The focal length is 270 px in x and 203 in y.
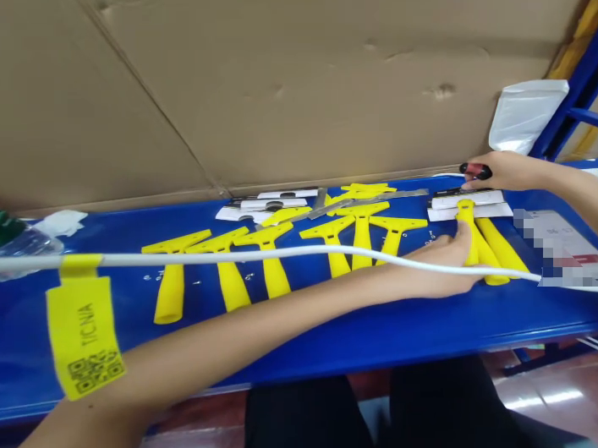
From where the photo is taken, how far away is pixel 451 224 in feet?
1.37

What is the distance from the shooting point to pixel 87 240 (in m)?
0.59

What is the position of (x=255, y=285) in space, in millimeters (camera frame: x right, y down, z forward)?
(-55, 108, 411)

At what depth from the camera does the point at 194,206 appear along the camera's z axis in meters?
0.60

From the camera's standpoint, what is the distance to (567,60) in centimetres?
29.1

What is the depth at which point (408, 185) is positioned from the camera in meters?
0.51

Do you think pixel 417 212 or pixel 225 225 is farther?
pixel 225 225

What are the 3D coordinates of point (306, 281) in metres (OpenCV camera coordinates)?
(0.015, 0.102, 0.392)

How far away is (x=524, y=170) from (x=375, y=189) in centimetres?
27.3

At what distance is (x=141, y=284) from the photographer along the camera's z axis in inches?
18.13

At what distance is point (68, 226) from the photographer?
2.035ft

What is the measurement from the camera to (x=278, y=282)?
39.8cm

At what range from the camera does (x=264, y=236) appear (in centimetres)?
47.9

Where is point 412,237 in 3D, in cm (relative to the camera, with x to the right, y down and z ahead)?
(18.5, 3.1, 41.5)

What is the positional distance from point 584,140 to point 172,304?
84.4 centimetres

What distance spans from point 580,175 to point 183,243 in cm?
59.5

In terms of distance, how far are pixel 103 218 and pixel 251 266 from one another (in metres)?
0.39

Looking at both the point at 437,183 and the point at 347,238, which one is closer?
the point at 347,238

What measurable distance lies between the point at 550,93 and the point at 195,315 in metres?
0.69

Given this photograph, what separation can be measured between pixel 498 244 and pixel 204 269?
446 mm
